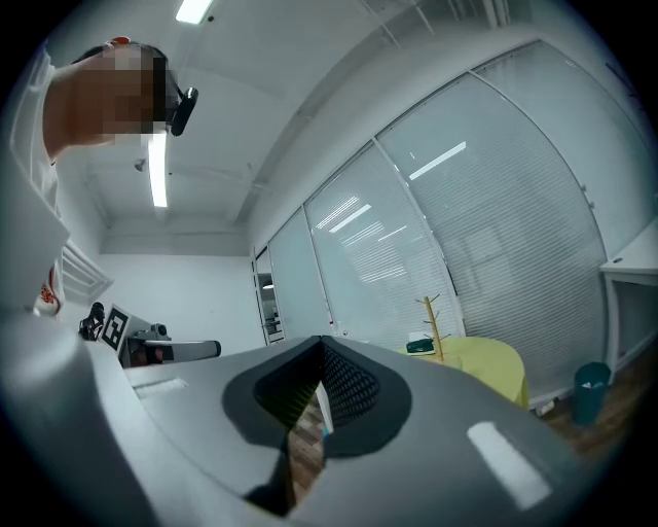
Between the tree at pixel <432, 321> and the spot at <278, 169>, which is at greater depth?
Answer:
spot at <278, 169>
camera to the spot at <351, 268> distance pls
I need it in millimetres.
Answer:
1372
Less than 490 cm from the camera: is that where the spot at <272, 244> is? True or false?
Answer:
true
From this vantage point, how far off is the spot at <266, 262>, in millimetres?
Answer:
3023
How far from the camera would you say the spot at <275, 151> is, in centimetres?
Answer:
218.5
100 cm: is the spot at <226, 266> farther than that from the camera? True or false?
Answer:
true
